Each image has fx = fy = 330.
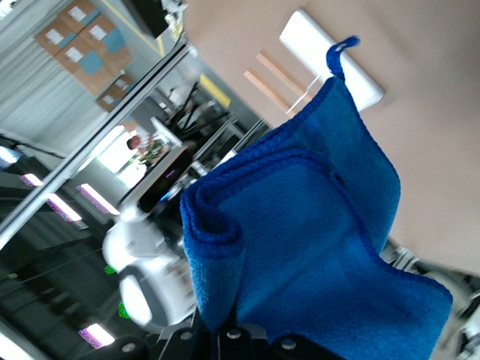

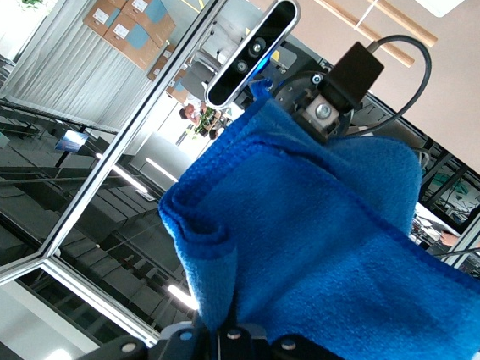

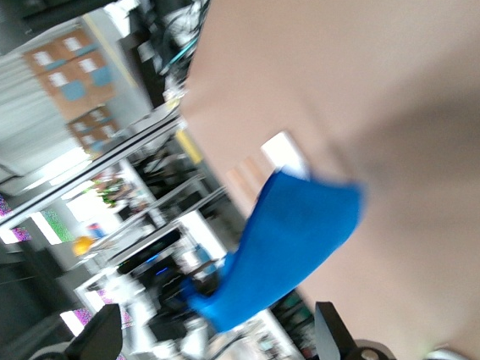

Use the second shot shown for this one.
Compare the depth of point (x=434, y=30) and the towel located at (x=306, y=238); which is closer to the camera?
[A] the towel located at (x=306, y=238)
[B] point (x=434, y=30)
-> A
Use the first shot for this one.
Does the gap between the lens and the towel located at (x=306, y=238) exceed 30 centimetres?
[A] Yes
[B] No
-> B
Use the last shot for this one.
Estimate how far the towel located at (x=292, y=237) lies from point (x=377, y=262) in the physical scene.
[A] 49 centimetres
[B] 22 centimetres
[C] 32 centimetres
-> A
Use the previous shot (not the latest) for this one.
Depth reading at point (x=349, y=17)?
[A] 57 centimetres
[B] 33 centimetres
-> A
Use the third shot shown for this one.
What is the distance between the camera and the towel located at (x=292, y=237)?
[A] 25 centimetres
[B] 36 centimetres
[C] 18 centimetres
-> B
